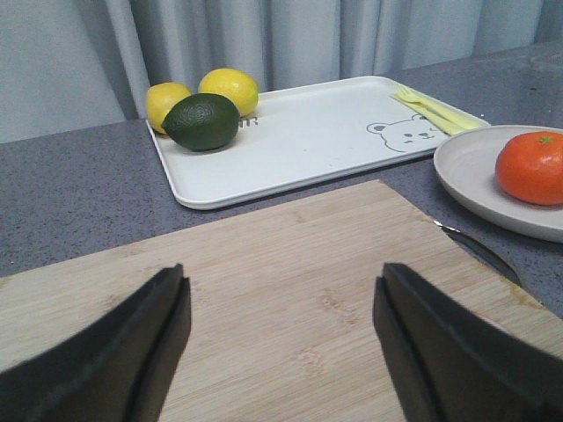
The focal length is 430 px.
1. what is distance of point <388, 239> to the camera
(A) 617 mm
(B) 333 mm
B
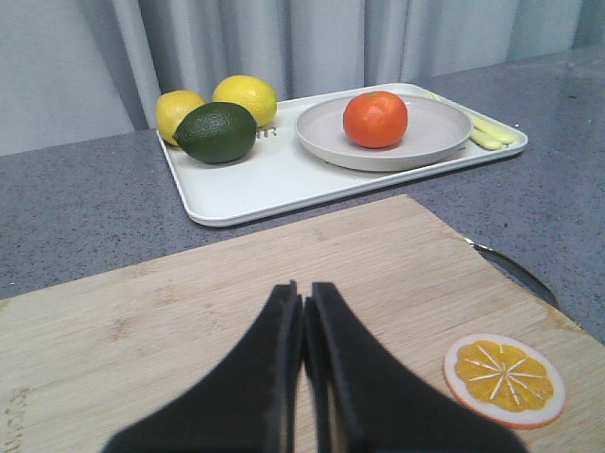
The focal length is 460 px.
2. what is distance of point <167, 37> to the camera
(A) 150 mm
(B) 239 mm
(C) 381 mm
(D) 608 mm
D
